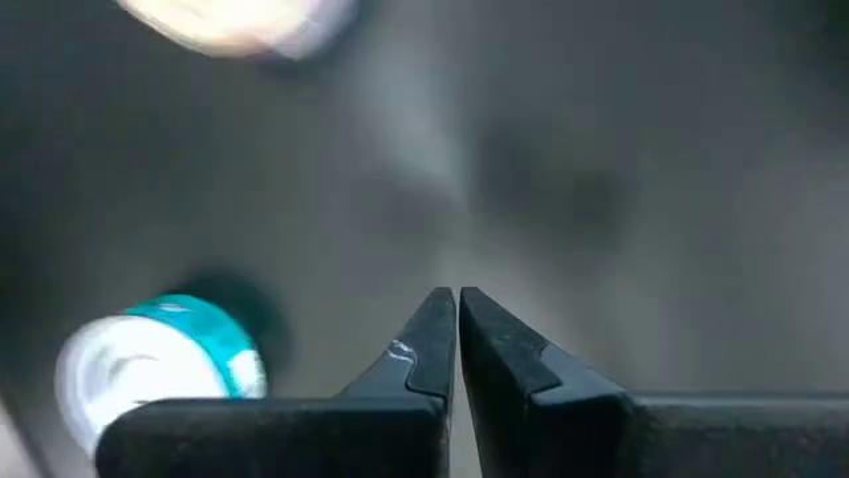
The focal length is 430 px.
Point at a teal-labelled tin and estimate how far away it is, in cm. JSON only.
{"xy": [181, 311], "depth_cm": 20.8}
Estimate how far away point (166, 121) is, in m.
0.218
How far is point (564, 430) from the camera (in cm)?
4.7
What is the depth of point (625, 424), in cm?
3.6
